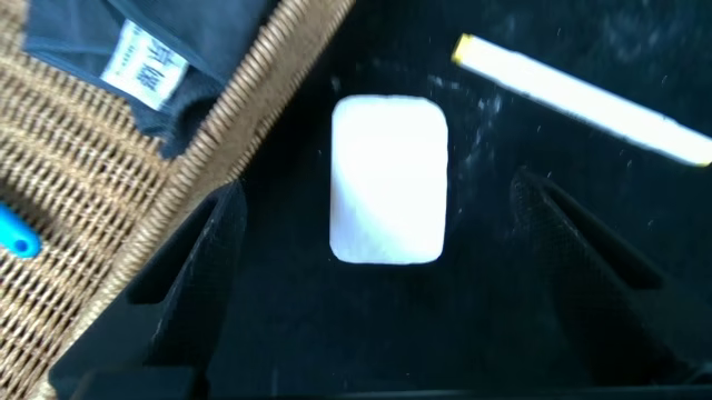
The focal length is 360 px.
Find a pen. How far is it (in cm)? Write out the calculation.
Pixel: (579, 95)
Opposite edges: (577, 119), (592, 84)
Size in the image = √((592 - 577)² + (119 - 84)²) = 38 px
True size ≈ 2.0 cm
Distance from the camera = focal length · true size / size in the image = 360 · 2.0 / 38 = 18.9 cm
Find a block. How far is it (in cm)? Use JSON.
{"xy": [389, 178], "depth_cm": 18.1}
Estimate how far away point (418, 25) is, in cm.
19.6
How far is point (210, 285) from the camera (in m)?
0.091
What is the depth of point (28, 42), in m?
0.176
